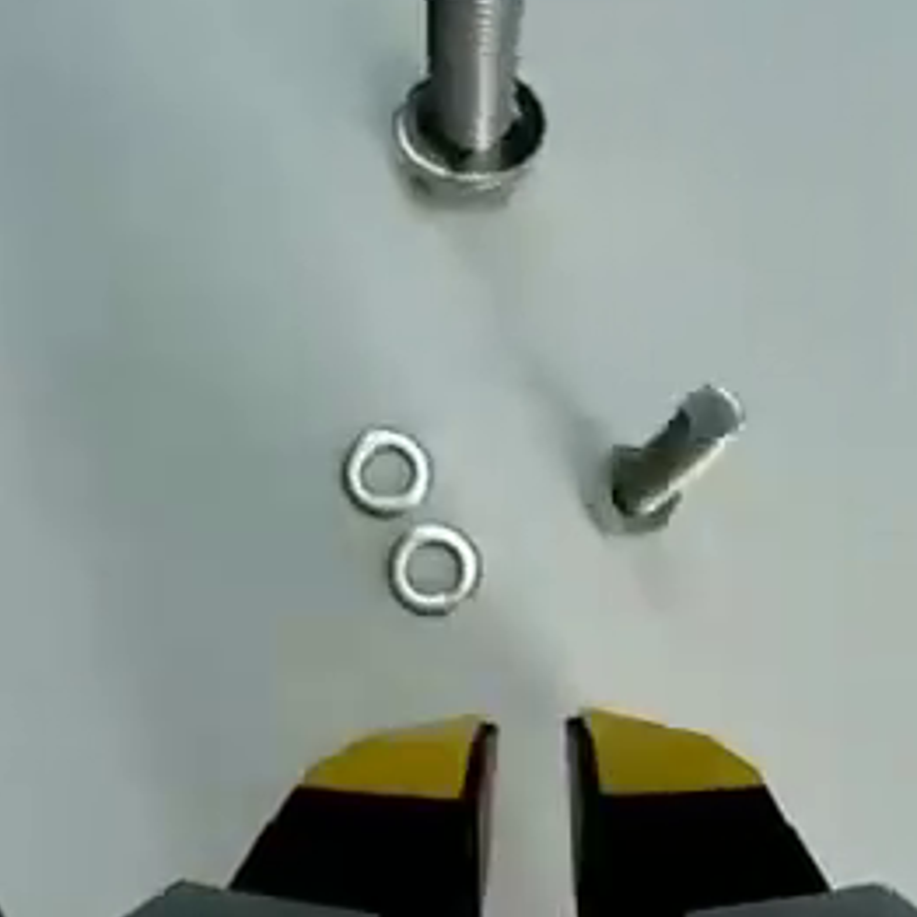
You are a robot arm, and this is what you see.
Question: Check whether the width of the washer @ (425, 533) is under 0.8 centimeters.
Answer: No

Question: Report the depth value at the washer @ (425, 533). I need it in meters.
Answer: 0.156 meters from the camera.

